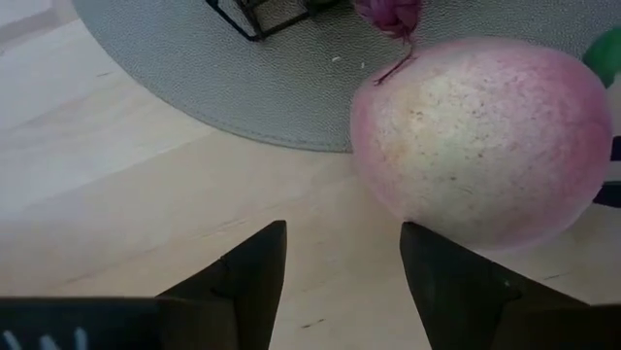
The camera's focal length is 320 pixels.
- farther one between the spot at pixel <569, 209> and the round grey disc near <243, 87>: The round grey disc near <243, 87>.
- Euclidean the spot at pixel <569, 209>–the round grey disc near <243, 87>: 5.4 inches.
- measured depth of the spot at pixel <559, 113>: 3.1 inches.
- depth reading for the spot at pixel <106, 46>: 6.1 inches.
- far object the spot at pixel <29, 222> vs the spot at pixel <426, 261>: The spot at pixel <29, 222>.
